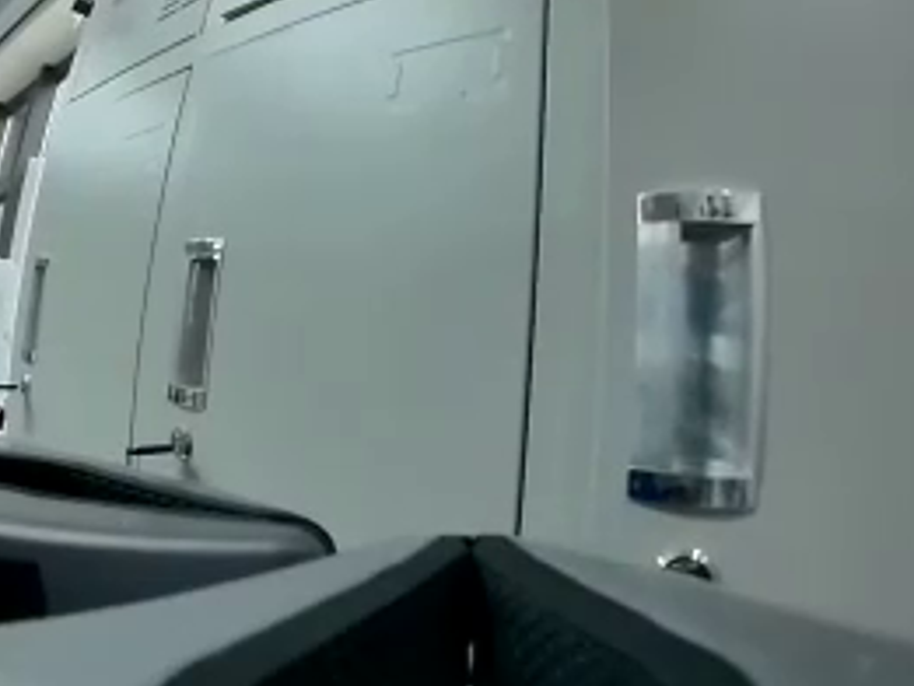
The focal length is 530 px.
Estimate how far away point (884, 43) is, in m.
0.170
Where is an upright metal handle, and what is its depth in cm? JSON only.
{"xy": [698, 351], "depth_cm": 18.4}
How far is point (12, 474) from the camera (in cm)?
9.9
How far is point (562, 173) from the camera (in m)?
0.223
